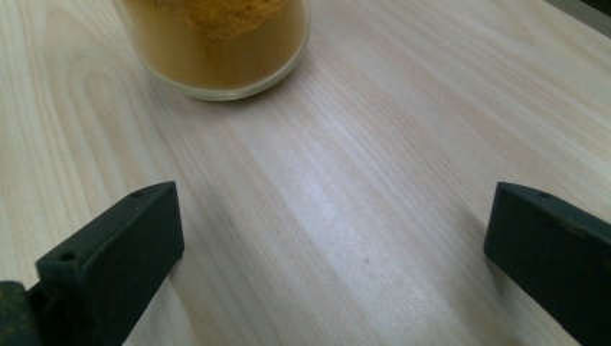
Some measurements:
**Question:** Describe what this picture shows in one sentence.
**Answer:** Two dark gripper fingers reach over a pale wood-grain surface, with a clear round container of orange-brown powder partly visible at the top.

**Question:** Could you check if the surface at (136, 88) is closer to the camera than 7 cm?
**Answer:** no

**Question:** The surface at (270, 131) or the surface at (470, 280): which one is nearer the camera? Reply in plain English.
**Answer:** Of the surface at (270, 131) and the surface at (470, 280), the one in front from the camera's view is the surface at (470, 280).

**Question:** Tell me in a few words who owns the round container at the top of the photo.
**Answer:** Can't tell from the photo.

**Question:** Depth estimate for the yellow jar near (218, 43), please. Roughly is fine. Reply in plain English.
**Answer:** The depth of the yellow jar near (218, 43) is 13 cm.

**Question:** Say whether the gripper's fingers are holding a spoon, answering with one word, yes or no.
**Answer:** No

